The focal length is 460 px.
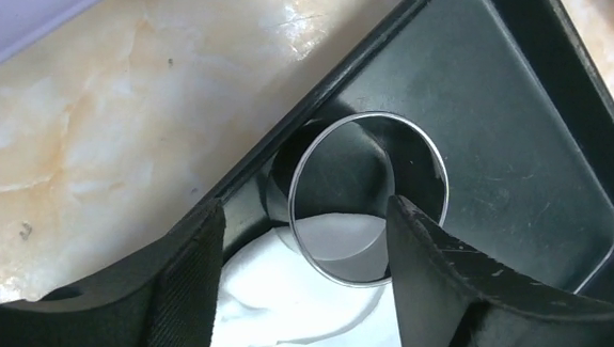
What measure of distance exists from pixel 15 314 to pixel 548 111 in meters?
0.266

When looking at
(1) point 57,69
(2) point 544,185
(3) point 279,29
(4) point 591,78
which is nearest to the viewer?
(1) point 57,69

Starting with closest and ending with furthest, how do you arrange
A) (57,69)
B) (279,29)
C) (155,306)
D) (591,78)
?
1. (155,306)
2. (57,69)
3. (279,29)
4. (591,78)

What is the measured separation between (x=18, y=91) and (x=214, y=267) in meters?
0.106

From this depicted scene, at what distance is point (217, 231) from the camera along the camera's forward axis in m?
0.129

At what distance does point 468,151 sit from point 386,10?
0.086 metres

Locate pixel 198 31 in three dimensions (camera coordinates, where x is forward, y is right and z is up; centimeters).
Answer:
(18.1, -4.4, 5.7)

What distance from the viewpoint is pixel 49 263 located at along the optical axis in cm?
18.7

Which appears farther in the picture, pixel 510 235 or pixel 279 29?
pixel 510 235

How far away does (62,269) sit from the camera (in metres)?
0.190

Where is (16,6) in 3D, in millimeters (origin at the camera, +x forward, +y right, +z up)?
(156, -101, 58)

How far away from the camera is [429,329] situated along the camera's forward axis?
9.9 centimetres

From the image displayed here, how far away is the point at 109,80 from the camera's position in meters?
0.176

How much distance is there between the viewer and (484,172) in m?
0.247

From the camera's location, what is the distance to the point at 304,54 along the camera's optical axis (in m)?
0.198

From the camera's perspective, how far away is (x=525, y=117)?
246mm

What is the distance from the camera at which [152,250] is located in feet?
0.335

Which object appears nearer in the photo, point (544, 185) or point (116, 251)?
point (116, 251)

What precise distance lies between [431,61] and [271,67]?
79 mm

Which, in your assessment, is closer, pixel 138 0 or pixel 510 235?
pixel 138 0

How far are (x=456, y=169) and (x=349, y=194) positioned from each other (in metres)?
0.062

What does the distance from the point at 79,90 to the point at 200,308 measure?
0.352 feet

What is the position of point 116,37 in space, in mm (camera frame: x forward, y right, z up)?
(172, -72, 52)
